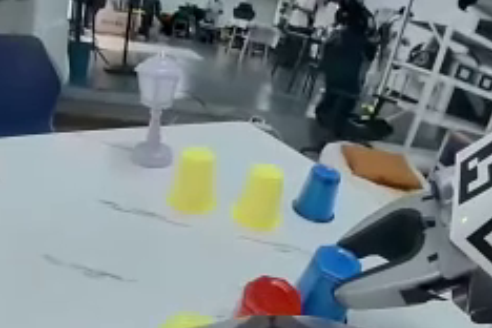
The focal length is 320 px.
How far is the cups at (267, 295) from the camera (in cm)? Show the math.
Real size: about 4.6 cm
Endpoints: (239, 297), (298, 294)
Size in the image = sqrt((298 - 239)^2 + (297 - 294)^2) = 59 px
Distance from the camera = focal length * real size / size in the image = 320 * 4.6 / 59 = 24.9 cm
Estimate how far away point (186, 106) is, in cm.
268.5
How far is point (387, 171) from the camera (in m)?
2.15
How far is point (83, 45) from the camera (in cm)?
257.1
